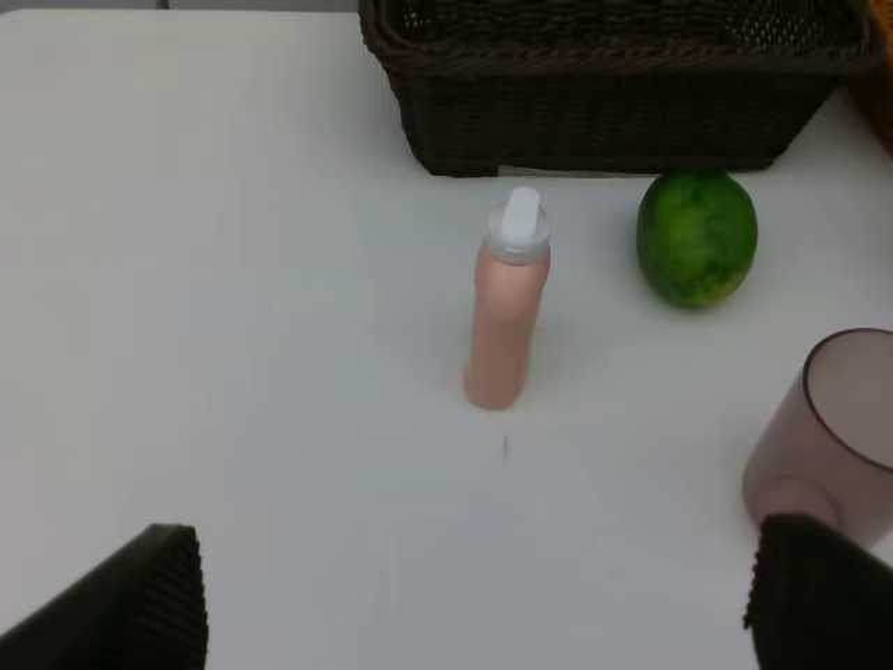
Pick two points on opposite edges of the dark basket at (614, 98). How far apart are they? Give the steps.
Real span ≈ 25.3 cm
Opposite edges: (391, 88), (836, 88)
Span in the image = 836 - 391 = 445 px
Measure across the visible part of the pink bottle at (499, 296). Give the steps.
Real span ≈ 2.9 cm
Opposite edges: (474, 291), (538, 304)
Span in the image = √((538 - 474)² + (304 - 291)²) = 65 px
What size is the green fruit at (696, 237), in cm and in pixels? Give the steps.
Real span ≈ 7.4 cm
Opposite edges: (696, 172), (696, 309)
Span in the image = 309 - 172 = 137 px
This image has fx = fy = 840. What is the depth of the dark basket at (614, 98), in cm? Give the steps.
Depth = focal length · real span / span in the image = 840 · 25.3 / 445 = 47.8 cm
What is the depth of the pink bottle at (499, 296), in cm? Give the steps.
Depth = focal length · real span / span in the image = 840 · 2.9 / 65 = 37.5 cm
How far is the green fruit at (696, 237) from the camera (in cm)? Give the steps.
Depth = focal length · real span / span in the image = 840 · 7.4 / 137 = 45.4 cm
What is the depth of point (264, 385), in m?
0.434
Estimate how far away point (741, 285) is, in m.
0.495
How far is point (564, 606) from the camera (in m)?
0.377
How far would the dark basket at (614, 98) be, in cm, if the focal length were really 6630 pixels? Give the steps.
Depth = focal length · real span / span in the image = 6630 · 25.3 / 445 = 376.9 cm
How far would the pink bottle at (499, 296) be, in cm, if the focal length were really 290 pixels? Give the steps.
Depth = focal length · real span / span in the image = 290 · 2.9 / 65 = 12.9 cm
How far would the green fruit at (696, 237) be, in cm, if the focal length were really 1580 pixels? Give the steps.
Depth = focal length · real span / span in the image = 1580 · 7.4 / 137 = 85.3 cm
